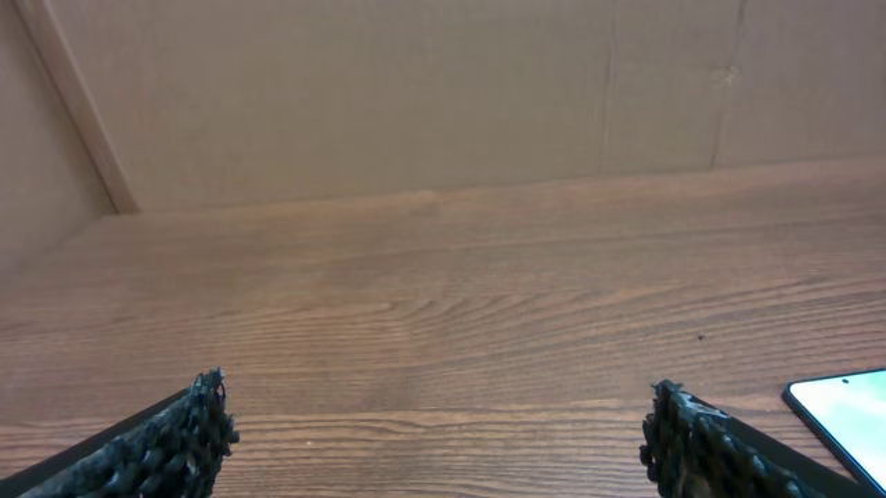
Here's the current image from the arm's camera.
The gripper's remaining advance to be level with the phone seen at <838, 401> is 12.6 centimeters.
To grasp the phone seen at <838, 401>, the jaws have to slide right.
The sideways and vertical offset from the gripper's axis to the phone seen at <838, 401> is 23.3 centimeters right and 12.4 centimeters down.
